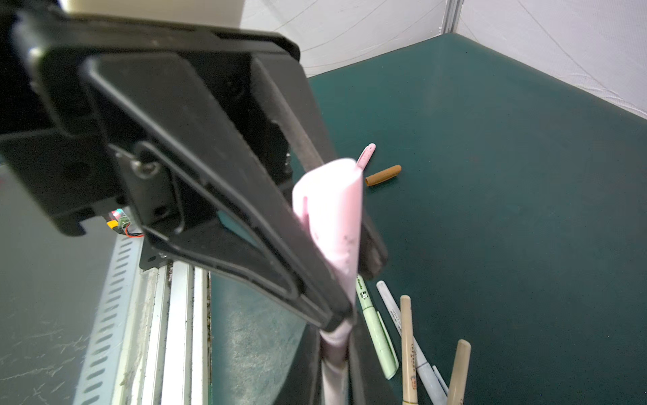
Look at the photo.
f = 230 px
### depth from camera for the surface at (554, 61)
about 47.8 cm

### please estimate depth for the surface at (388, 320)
about 24.1 cm

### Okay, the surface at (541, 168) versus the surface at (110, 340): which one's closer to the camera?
the surface at (110, 340)

